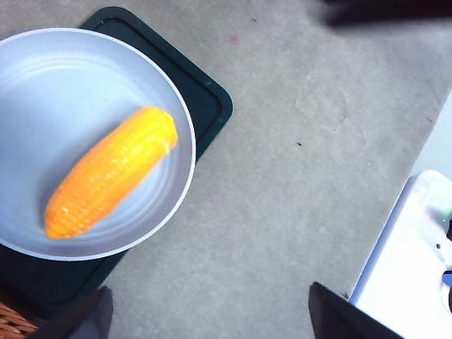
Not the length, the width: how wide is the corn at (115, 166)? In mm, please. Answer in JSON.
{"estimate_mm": 47}

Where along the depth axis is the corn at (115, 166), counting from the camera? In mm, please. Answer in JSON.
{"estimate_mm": 307}

